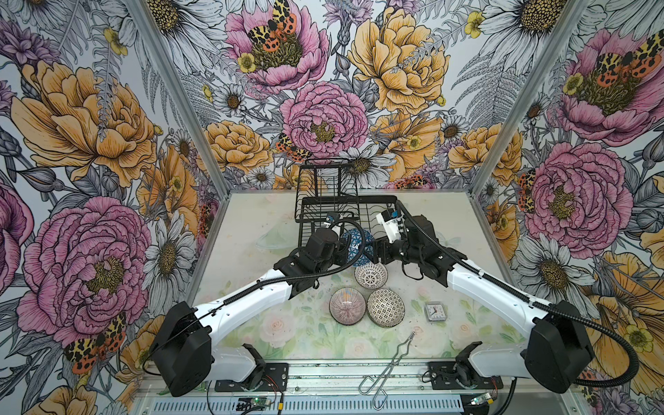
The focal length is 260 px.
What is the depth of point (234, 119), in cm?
99.7
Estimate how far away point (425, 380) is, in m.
0.751
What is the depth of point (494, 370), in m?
0.588
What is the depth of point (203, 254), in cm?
108.0
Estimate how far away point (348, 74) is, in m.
0.883
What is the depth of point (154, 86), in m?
0.805
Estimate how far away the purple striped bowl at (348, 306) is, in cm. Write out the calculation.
Real size ≈ 11.6 cm
Endpoints: (331, 298), (364, 314)
Size in pixels = √((364 - 331)² + (314 - 298)²) = 37 px
Depth = focal length × real size / size in pixels = 260 × 11.6 / 37 = 81.5 cm
